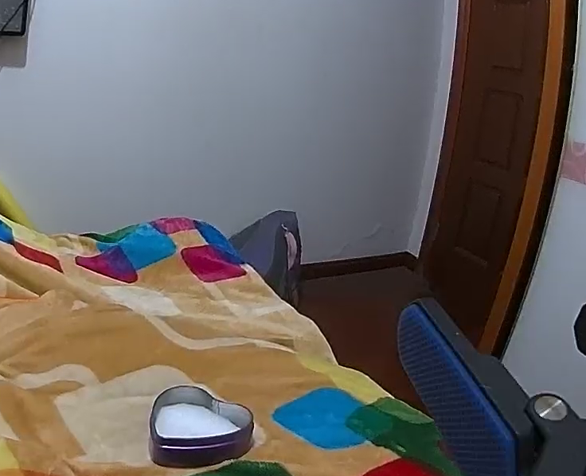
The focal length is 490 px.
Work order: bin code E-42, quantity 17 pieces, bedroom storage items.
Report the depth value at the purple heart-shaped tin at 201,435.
Somewhere near 1.4 feet.
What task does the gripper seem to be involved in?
The gripper seems to be handling or approaching the small tin on the bed, though the exact task isn't clear.
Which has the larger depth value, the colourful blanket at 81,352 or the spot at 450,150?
The spot at 450,150, it's more distant.
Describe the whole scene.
A bed covered with a multicoloured blanket fills much of a room with plain pale walls, and a small purple heart-shaped tin with something white inside sits on it. A dark bag-like object is beyond the bed, and a brown door is on the right. Part of a black and blue gripper shows at the lower right.
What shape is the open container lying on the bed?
Heart-shaped
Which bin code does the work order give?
E-42
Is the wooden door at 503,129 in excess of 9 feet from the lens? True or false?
False.
